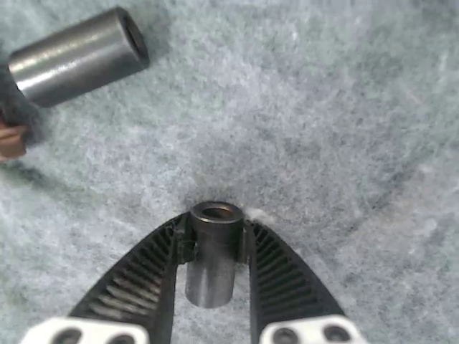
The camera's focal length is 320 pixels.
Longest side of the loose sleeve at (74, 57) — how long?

~3.9cm

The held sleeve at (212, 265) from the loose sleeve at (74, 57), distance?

~7.7cm

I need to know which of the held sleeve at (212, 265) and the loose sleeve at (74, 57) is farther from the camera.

the held sleeve

